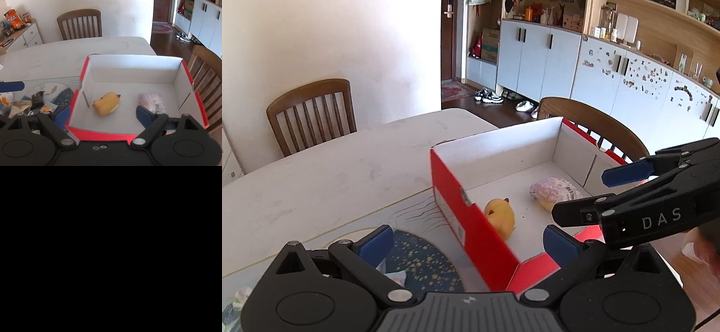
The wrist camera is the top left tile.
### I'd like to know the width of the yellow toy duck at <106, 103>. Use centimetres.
4.7 centimetres, roughly.

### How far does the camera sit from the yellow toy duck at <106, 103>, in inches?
The yellow toy duck at <106, 103> sits about 11.8 inches away.

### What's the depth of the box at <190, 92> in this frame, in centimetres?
24.3 centimetres from the camera.

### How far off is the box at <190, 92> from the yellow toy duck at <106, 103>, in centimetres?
The distance is about 21.6 centimetres.

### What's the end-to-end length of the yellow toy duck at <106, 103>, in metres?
0.079 metres.

